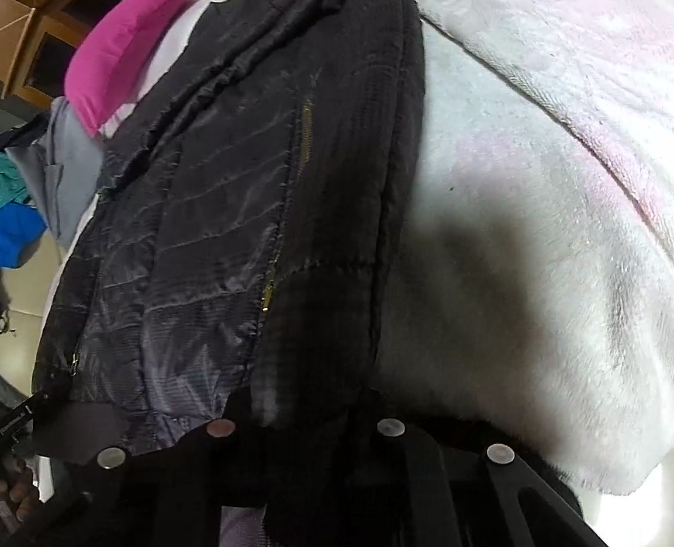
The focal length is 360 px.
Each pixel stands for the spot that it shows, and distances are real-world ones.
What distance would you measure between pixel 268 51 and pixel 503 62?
19.8cm

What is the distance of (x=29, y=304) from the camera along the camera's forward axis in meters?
0.615

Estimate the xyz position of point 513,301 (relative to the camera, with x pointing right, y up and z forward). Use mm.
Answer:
(65, -10, 121)

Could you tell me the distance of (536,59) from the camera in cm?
13.4

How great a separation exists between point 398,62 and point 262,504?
0.610 ft

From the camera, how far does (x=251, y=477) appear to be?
70 millimetres

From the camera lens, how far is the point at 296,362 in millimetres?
95

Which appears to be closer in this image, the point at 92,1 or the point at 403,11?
the point at 403,11

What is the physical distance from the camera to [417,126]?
0.156m

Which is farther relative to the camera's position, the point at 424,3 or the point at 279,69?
the point at 279,69

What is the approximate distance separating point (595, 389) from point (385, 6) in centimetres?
22.8

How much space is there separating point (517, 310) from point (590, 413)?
4.8cm

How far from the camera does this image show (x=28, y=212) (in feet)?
2.155

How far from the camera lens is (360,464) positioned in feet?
0.242

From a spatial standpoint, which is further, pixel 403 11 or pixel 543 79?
pixel 403 11

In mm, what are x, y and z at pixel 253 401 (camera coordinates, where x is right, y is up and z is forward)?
(-23, -36, 94)

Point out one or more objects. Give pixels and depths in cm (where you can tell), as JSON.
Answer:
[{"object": "blanket", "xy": [586, 145], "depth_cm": 11.7}, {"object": "jacket", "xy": [247, 203]}]

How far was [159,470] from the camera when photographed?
6.7cm
